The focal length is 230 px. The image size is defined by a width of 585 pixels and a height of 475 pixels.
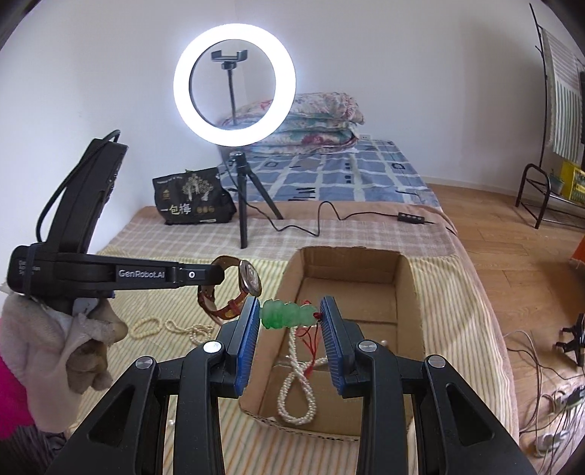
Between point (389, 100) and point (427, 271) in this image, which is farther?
point (389, 100)

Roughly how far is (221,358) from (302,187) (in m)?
0.75

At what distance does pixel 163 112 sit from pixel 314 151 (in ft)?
2.48

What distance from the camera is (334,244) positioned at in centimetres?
46.8

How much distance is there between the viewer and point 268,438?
183 millimetres

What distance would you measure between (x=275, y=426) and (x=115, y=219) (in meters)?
0.77

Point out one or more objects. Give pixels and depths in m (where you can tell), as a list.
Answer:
- green jade pendant (287, 314): 0.118 m
- watch (249, 285): 0.178 m
- box (408, 294): 0.275 m
- wooden floor (522, 256)
- black tripod (242, 203): 0.490 m
- pearl necklace (295, 389)

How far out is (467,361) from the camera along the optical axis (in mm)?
213

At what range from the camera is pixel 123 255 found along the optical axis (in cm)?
51.0

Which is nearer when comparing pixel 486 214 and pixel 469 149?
pixel 486 214

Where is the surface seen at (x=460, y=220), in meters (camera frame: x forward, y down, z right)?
(1.075, -0.105, 0.953)

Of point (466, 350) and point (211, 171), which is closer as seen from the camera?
point (466, 350)

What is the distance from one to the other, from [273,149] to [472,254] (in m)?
1.13

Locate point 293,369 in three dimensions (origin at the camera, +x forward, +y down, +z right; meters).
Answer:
(0.240, 0.154, 0.001)

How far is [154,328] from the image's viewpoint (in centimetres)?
32.0

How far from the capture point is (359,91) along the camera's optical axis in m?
1.29

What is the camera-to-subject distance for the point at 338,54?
116.2cm

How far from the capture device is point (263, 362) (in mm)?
232
